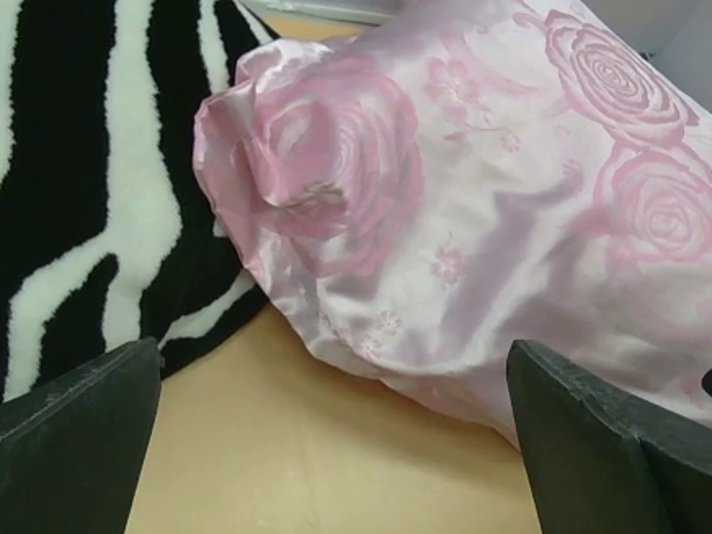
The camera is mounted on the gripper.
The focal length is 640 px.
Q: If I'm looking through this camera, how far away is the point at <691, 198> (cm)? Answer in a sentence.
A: The range from the camera to the point at <691, 198> is 43.5 centimeters.
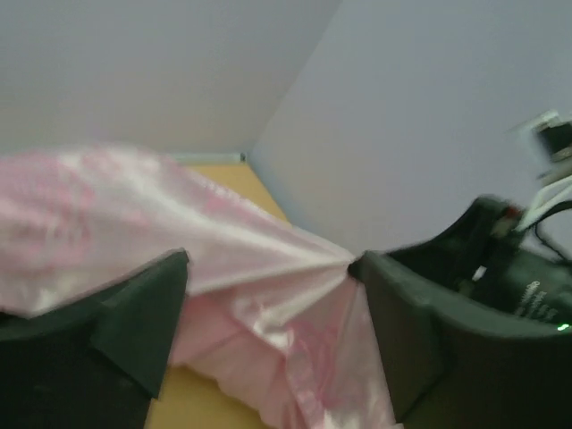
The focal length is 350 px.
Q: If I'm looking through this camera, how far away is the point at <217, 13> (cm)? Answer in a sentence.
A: The range from the camera to the point at <217, 13> is 58.7 centimeters.
